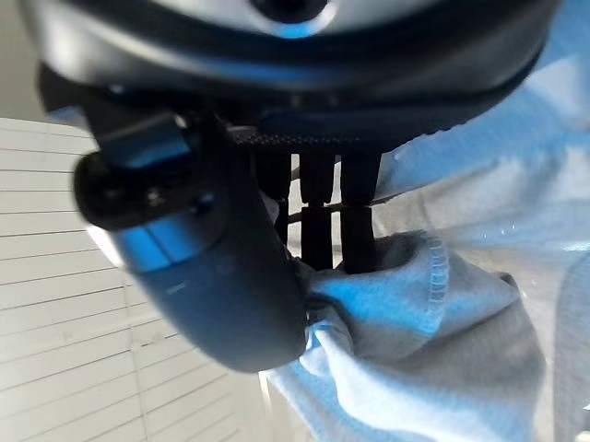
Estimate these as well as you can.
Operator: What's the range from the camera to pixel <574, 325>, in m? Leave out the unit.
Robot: 0.147
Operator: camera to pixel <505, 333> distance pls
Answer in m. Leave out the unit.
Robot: 0.103
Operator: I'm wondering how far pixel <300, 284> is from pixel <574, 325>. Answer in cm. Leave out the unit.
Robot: 16.1
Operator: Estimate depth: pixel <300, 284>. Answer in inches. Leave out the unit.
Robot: 3.6
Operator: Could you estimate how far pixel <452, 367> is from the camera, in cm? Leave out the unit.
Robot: 9.4
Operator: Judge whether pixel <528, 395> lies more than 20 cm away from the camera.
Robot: No.
